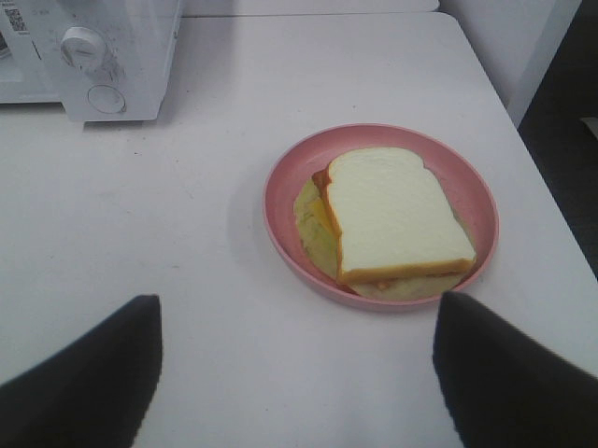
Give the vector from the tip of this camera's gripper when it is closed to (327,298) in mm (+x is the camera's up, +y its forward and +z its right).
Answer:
(-46, 272, 24)

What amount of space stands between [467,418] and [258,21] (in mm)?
661

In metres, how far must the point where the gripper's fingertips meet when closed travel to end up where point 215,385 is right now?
0.256

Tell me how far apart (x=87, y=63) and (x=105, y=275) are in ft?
0.641

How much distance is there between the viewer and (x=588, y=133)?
1612mm

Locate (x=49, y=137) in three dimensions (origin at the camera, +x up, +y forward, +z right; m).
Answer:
(0.075, 0.515, -0.272)

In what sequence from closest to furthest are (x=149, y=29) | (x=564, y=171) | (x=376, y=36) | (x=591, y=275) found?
(x=591, y=275) → (x=149, y=29) → (x=376, y=36) → (x=564, y=171)

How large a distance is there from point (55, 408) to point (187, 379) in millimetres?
301

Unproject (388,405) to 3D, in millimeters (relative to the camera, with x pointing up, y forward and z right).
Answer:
(-144, 338, 64)

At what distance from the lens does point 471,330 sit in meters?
0.100

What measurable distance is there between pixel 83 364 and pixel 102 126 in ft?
1.624

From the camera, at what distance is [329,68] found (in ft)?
1.993

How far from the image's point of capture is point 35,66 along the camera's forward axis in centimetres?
45.2

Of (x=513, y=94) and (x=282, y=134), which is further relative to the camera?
(x=513, y=94)

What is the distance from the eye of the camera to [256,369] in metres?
0.354

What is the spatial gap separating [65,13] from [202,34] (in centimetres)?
26.3

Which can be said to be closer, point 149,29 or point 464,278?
point 464,278

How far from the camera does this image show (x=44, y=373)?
8.0 cm

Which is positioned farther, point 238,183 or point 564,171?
point 564,171

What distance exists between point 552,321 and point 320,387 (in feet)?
0.649

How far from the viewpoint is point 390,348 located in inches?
14.38

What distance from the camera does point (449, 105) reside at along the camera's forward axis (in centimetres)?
56.2

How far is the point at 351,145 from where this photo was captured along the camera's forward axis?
48.3 cm

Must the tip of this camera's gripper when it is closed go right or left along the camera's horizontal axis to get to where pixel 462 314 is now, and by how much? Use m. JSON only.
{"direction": "right", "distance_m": 0.036}

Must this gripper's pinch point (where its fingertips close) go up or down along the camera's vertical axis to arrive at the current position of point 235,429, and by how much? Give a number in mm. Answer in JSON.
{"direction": "down", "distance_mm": 125}

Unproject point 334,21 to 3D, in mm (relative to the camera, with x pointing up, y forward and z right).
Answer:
(267, 681, 51)

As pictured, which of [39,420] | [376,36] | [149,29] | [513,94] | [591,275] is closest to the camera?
[39,420]
